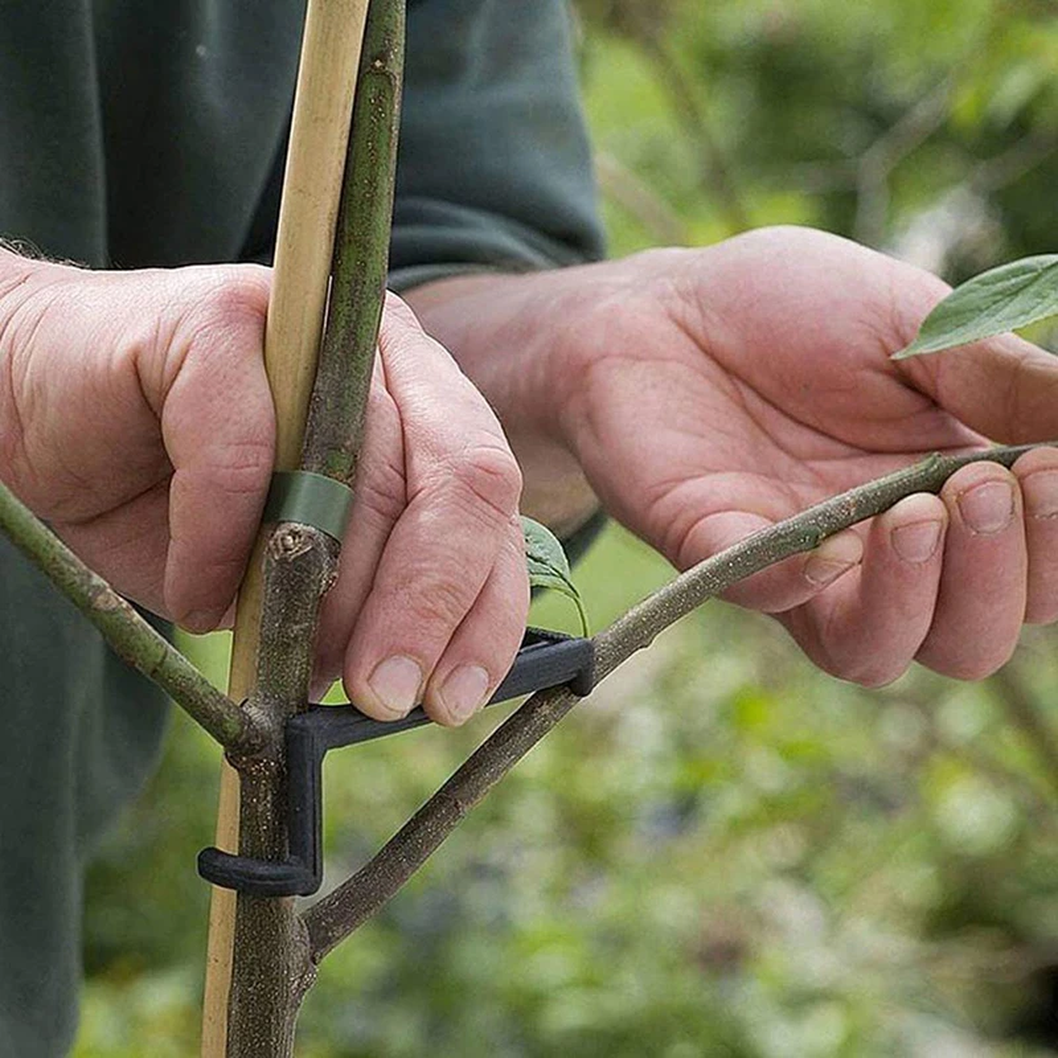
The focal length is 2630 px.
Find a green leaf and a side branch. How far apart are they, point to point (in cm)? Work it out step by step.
Green leaf: at (550, 565), depth ≈ 57.0 cm
Side branch: at (610, 656), depth ≈ 55.4 cm
Offset across the image ≈ 2.3 cm
Depth offset = 57.0 - 55.4 = 1.6 cm
Distance = √(offset across the image² + depth offset²) = √(2.3² + 1.6²) = 2.8 cm
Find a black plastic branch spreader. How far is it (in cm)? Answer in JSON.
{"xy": [357, 728], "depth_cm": 50.3}
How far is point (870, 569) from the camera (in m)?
0.692
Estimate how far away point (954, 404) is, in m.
0.748
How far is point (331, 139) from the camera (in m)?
0.502
